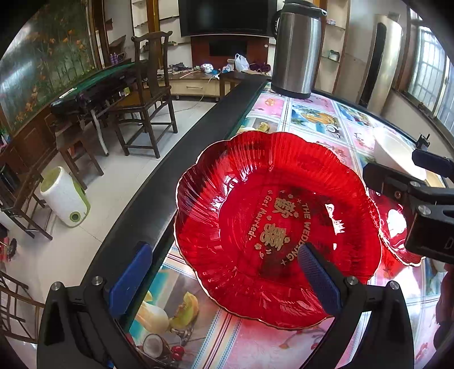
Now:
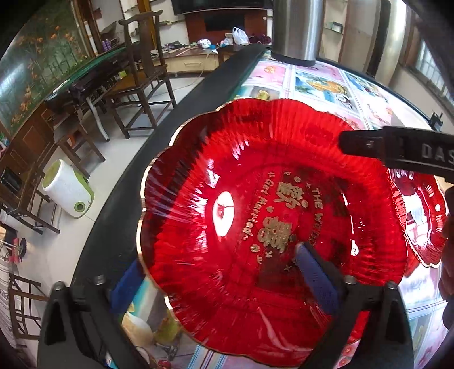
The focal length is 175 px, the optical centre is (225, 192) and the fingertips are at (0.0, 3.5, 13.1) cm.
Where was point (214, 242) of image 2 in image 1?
[226, 240]
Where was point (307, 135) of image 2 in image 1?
[299, 162]
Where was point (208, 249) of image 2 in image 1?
[222, 245]
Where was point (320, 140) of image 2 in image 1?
[309, 166]
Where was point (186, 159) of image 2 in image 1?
[206, 175]
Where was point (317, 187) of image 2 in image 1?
[306, 202]
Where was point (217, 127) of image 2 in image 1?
[229, 153]
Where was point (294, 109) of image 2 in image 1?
[289, 140]
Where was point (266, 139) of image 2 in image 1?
[266, 164]
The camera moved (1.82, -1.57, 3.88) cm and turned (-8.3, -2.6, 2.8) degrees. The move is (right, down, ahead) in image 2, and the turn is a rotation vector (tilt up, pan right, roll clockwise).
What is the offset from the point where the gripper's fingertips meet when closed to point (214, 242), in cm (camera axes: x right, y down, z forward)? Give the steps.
Same point in image 1: (226, 240)
Lens distortion: small
Without the rotation = (226, 240) rotated by (8.3, 2.6, -2.8) degrees = (235, 213)
Shift in y = 213 - 242 = -29 px
Pixels from centre = 213 - 192 = 21 px
Depth = (focal length × move down - pixels from centre × move ahead) / shift = (175 × (-1.57) - 21 × 3.88) / (-29) = (-274.75 - 81.48) / (-29) = -356.23 / (-29) = 12.3 cm
Right of the camera = (x - centre x) × depth / focal length = (214 - 225) × 12.3 / 175 = -0.8 cm
Down from the camera = (y - centre y) × depth / focal length = (242 - 192) × 12.3 / 175 = 3.5 cm
From the fingertips = (right, down, depth) - fingertips = (-0.8, 3.5, 12.3) - (0.0, 3.5, 13.1) = (-0.8, 0.0, -0.8) cm
Would closing now pinch that exact spot? yes
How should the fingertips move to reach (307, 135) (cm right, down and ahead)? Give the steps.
Same point in image 1: (299, 162)
Lens distortion: too large to triangulate
Depth ≈ 15.8 cm
Right of the camera ≈ 8.4 cm
Down from the camera ≈ -5.8 cm
From the fingertips = (right, down, depth) - fingertips = (8.4, -5.8, 15.8) - (0.0, 3.5, 13.1) = (8.4, -9.3, 2.7) cm
Would closing now pinch that exact spot? no
